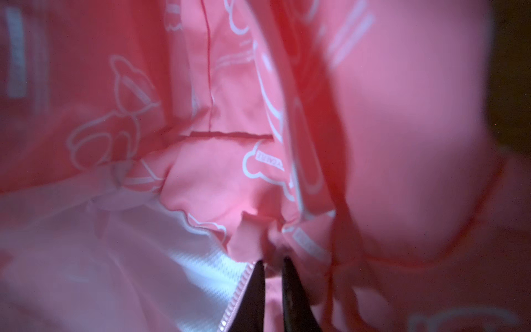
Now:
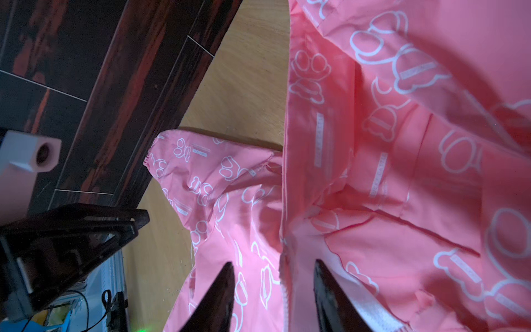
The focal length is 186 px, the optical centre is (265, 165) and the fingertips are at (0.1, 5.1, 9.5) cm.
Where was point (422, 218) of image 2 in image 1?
[228, 119]
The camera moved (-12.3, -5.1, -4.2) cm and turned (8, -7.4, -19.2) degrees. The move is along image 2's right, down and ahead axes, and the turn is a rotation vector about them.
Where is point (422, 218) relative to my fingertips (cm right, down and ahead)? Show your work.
Match in image 1: (228, 119)
Lens distortion: small
With the camera's turn undone = (228, 119) rotated by (-8, 7.4, 19.2) degrees = (265, 141)
Disparity in x = 265 - 422 = -157 px
Pixels from centre = 265 - 265 = 0 px
Depth = (focal length * move right - pixels from centre * move ahead) / disparity = (186 * (-12.3) - 0 * (-4.2)) / (-157) = (-2287.8 - 0) / (-157) = -2287.8 / (-157) = 14.6 cm
Right of the camera ≈ 12.4 cm
Down from the camera ≈ 3.9 cm
From the fingertips = (right, down, depth) - fingertips = (12.4, 3.9, 14.6) - (0.1, 5.1, 9.5) = (12.3, -1.2, 5.1) cm
Is that point where the fingertips would close? no
